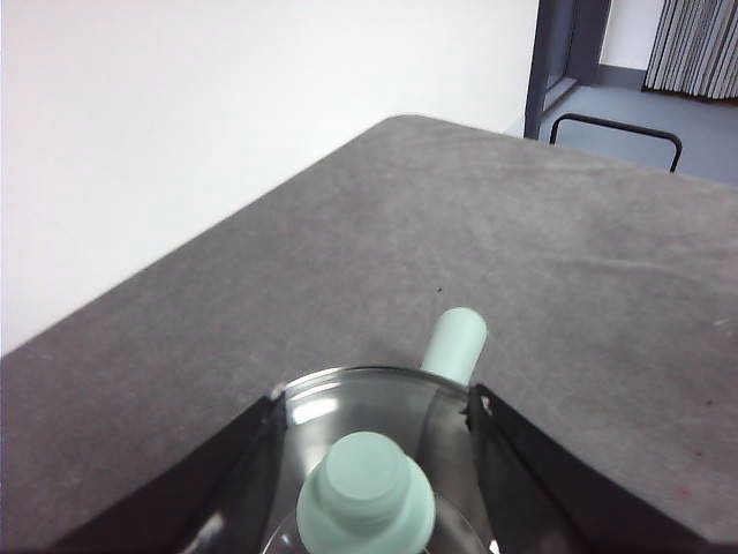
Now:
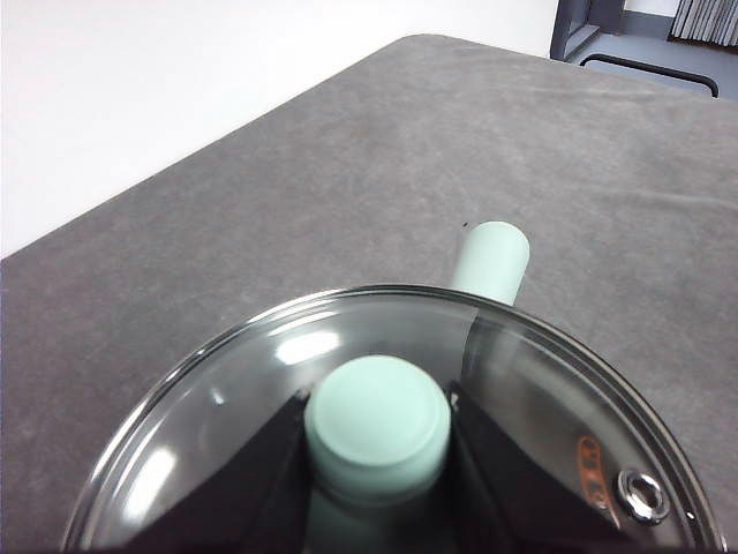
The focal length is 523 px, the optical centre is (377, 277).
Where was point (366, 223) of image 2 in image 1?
[355, 290]
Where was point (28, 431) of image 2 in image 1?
[76, 478]
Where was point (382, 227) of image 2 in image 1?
[369, 294]
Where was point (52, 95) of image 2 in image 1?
[91, 192]
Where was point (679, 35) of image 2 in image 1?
[652, 86]
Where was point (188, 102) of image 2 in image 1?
[202, 188]
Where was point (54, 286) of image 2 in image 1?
[91, 353]
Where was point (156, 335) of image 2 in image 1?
[179, 393]
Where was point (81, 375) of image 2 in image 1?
[118, 430]
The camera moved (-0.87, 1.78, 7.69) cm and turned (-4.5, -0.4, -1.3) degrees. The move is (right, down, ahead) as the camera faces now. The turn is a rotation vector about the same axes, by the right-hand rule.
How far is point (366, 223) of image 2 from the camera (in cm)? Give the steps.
Same point in image 1: (355, 290)
Lens distortion: small
Without the rotation = (355, 290) rotated by (4.5, 0.4, 1.3) degrees = (359, 248)
Shift in y = 248 − 223 = 25 px
Pixels from centre = 248 − 277 = -29 px
Depth = (focal length × move down − pixels from centre × move ahead) / shift = (523 × 1.78 − (-29) × 7.69) / 25 = (930.94 − (-223.01)) / 25 = 1153.95 / 25 = 46.2 cm
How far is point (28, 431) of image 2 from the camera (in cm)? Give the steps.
Same point in image 1: (76, 478)
Lens distortion: small
Without the rotation = (76, 478) rotated by (4.5, 0.4, 1.3) degrees = (85, 425)
Shift in x = 85 − 28 = 57 px
Pixels from centre = 85 − 377 = -292 px
Depth = (focal length × move right − pixels from centre × move ahead) / shift = (523 × (-0.87) − (-292) × 7.69) / 57 = (-455.01 − (-2245.48)) / 57 = 1790.47 / 57 = 31.4 cm
